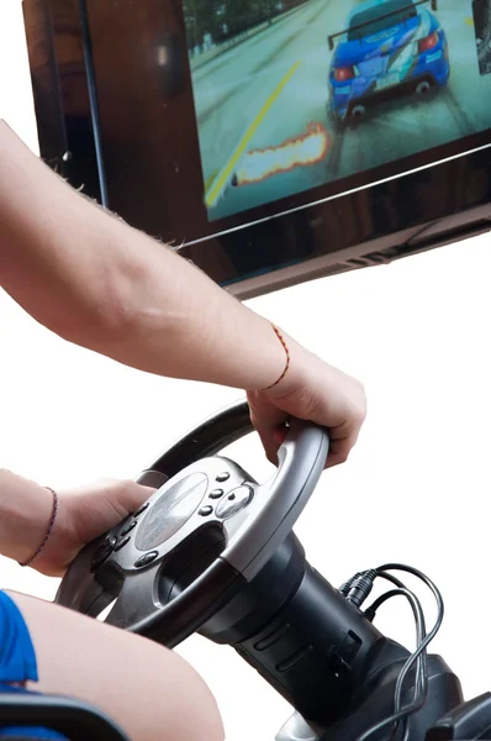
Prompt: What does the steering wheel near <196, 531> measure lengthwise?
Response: 21.8cm

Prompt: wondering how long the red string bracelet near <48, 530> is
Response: 6.2cm

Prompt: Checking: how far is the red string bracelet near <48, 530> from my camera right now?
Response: 119.7cm

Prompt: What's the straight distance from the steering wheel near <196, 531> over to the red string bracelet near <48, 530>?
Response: 18.2cm

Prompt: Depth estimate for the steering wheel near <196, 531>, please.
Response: 106.7cm

